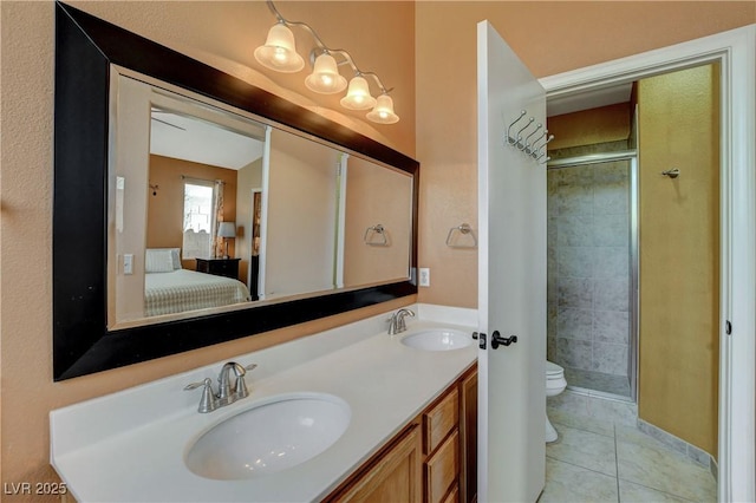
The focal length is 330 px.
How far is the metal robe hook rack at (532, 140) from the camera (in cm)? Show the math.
Opposite edges: (504, 133), (549, 158)
True span ≈ 22.9 cm
Span in pixels = √((549 − 504)² + (158 − 133)²) = 51 px
Depth = focal length × true span ÷ span in pixels = 330 × 22.9 ÷ 51 = 148.2 cm
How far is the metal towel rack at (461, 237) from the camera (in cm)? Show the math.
Opposite edges: (445, 240), (477, 240)
True span ≈ 19.2 cm
Span in pixels = 477 − 445 = 32 px
Depth = focal length × true span ÷ span in pixels = 330 × 19.2 ÷ 32 = 198.0 cm
